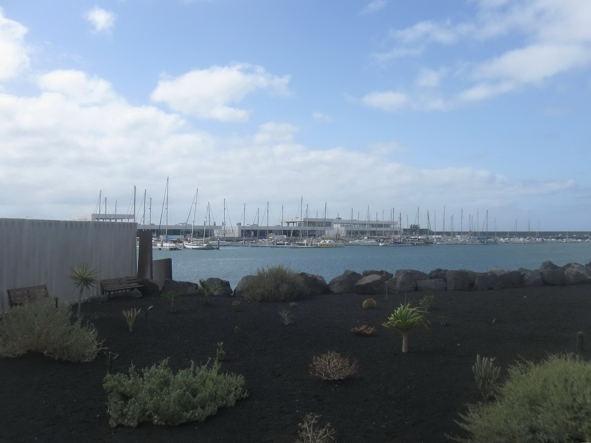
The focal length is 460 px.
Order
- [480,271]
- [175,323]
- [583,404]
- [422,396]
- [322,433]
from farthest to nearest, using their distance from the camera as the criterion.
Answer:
[480,271] → [175,323] → [422,396] → [322,433] → [583,404]

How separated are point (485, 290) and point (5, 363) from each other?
13410mm

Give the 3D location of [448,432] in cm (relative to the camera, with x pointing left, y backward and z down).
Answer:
(-159, -480, 219)

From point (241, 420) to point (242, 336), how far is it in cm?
370

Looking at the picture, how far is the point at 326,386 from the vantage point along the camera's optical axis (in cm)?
613

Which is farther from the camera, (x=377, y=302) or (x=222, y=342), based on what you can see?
(x=377, y=302)

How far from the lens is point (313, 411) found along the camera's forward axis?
5.32 m

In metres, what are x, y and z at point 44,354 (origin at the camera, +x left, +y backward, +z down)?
(3.93, -7.23, 2.09)

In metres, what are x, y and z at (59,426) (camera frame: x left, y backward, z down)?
(2.55, -4.97, 2.22)

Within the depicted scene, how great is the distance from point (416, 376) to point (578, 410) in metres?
2.90

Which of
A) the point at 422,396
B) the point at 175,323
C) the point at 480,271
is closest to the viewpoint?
the point at 422,396

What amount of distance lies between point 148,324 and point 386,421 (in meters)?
6.23

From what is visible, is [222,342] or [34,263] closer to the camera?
[222,342]

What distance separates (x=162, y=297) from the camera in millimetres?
13742

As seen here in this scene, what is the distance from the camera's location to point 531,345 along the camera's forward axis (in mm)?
8039

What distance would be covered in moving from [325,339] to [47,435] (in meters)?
5.00

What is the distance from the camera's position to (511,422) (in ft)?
12.7

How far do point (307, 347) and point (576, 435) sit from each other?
16.1 feet

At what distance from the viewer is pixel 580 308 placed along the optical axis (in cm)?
1145

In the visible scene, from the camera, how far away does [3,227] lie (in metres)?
10.9

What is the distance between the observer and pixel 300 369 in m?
6.81

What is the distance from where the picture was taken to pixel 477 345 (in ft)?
26.5

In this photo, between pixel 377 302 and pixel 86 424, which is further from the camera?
pixel 377 302
